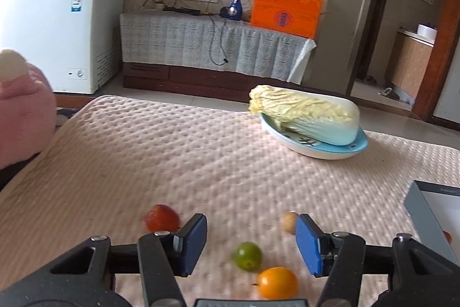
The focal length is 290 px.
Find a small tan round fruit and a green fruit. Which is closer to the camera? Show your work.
Small tan round fruit: at (287, 220), depth: about 30.4 cm
Green fruit: at (247, 257), depth: about 24.7 cm
Comparison: 24.7 < 30.4
Closer to the camera: green fruit
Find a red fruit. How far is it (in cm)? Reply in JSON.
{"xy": [161, 217], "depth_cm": 25.9}
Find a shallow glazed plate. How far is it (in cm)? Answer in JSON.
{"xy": [341, 152], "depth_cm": 43.6}
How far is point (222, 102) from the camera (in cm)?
178.3
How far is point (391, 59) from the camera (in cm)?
321.8
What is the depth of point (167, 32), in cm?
157.8
